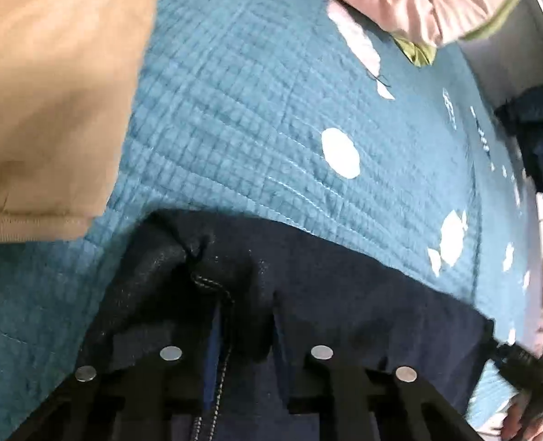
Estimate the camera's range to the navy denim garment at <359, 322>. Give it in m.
0.173 m.

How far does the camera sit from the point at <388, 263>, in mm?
239 mm.

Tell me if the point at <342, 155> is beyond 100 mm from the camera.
Yes.

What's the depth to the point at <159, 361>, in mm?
67 mm.

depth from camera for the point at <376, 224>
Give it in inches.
9.1 in.

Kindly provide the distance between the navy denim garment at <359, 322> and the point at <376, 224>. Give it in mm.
93 mm.

